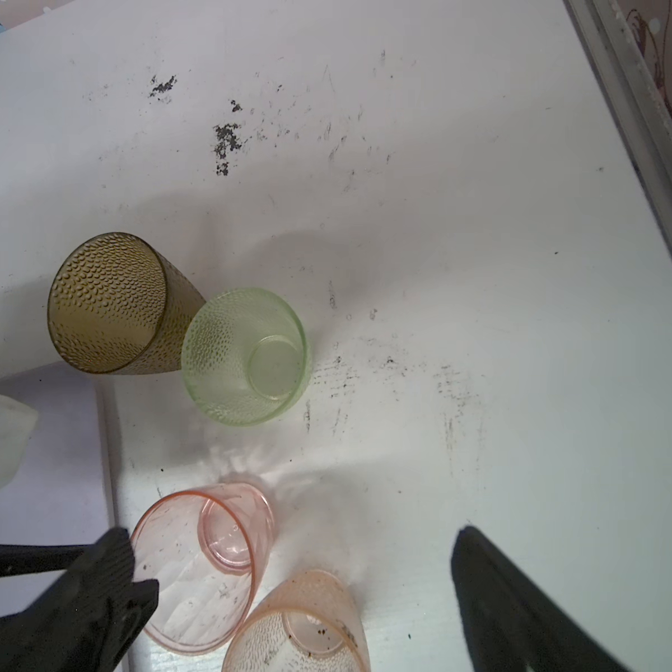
Operator: Because of the wide brown dimpled tumbler seen at 125,304, which side of the frame is the risky lane, right or left?
Robot: left
Operator: If a visual-servo error is the smooth green tumbler seen at 245,358's pixel position minus the wide brown dimpled tumbler seen at 125,304's, does the x part of that error point right or left?
Robot: right
